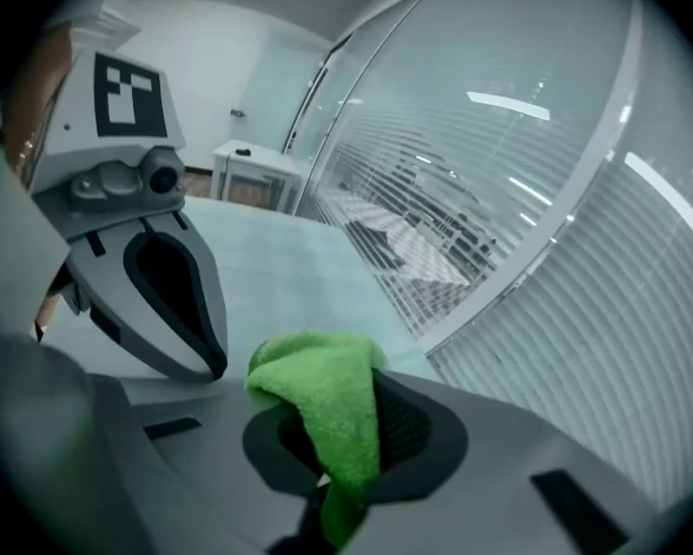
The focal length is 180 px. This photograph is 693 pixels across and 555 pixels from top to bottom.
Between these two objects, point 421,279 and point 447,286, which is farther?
point 421,279

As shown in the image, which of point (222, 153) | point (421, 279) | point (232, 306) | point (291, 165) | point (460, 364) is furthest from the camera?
point (291, 165)

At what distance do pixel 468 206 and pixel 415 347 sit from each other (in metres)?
0.300

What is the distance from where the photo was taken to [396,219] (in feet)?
1.507

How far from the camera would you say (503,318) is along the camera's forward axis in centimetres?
23.2

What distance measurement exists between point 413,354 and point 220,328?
12.45 inches

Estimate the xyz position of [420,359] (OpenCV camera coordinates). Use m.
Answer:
(0.139, 0.158, 0.304)

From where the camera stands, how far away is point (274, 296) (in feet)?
0.910

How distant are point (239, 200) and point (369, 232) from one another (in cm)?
183.5

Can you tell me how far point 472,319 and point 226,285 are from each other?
1.327ft

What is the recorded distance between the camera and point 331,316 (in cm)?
29.9

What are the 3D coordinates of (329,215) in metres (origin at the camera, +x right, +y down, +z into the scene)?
(-0.079, -0.284, 0.789)

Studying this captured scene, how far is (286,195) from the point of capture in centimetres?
127.2

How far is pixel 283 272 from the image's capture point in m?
0.327

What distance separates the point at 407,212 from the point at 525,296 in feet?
1.069

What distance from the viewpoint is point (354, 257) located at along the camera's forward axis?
1.614 ft

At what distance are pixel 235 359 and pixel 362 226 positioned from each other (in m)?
0.512

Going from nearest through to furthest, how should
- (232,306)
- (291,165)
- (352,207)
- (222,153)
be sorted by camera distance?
1. (232,306)
2. (352,207)
3. (222,153)
4. (291,165)

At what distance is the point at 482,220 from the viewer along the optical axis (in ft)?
0.883

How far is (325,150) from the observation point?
3.023ft

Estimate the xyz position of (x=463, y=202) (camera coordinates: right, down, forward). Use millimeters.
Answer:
(235, -155, 303)

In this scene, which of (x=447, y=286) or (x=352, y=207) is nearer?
(x=447, y=286)
